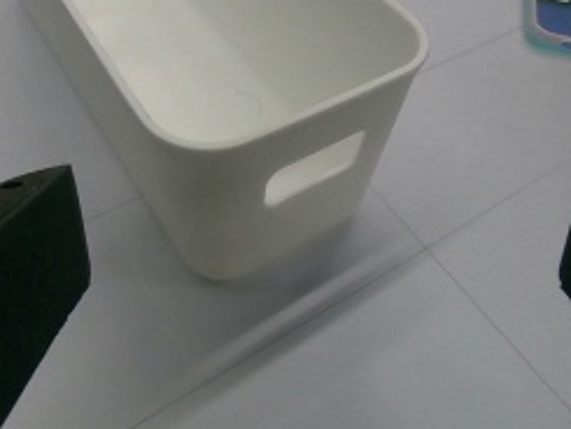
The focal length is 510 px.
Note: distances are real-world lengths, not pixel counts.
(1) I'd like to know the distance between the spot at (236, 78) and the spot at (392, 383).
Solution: about 18.1 cm
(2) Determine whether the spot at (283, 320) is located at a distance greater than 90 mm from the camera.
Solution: yes
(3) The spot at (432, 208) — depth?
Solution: about 24.3 cm
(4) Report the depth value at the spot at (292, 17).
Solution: about 22.8 cm
